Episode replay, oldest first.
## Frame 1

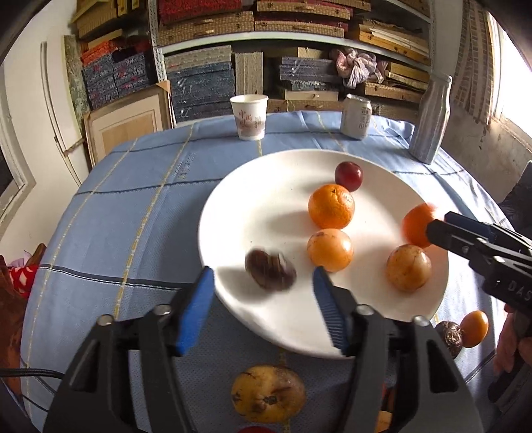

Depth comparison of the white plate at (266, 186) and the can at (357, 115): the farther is the can.
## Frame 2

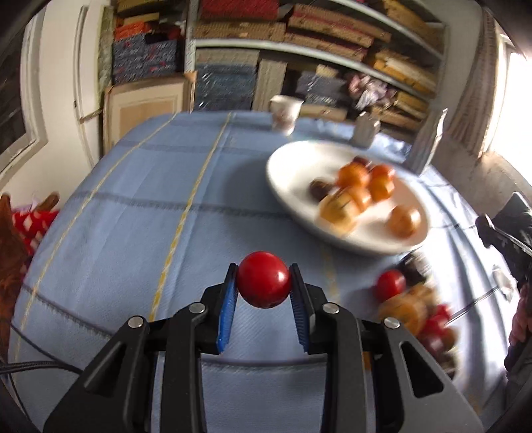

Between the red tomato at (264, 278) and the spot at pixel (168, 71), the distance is 145.9 centimeters.
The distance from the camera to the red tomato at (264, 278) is 10.2 centimeters.
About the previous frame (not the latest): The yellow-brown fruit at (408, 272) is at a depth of 13.1 centimeters.
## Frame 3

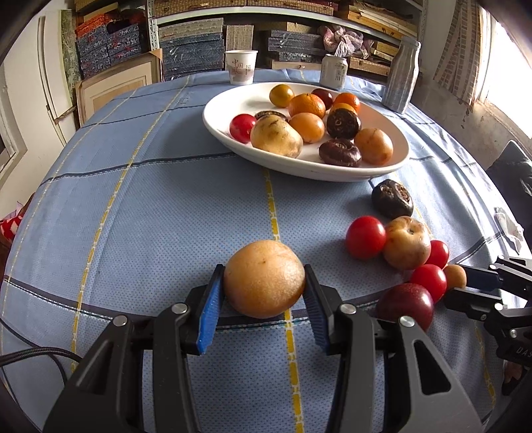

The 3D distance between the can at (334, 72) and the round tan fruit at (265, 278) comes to 50.2 centimeters.
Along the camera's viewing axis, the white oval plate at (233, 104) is 25.1 centimeters out.
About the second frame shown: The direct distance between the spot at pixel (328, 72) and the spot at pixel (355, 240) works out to 138.6 centimeters.
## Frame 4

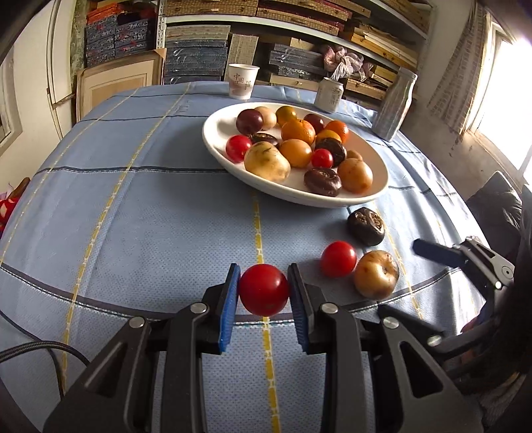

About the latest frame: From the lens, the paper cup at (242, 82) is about 38.6 centimeters away.
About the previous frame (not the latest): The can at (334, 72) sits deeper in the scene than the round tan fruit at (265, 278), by 28.0 centimeters.
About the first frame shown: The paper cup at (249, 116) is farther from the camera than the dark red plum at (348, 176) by 11.8 centimeters.
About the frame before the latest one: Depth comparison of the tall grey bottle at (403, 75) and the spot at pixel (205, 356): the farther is the tall grey bottle at (403, 75).
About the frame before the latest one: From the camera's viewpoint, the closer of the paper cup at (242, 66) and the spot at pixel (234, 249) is the spot at pixel (234, 249).
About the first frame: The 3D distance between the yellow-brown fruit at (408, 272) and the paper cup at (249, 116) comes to 34.5 centimeters.
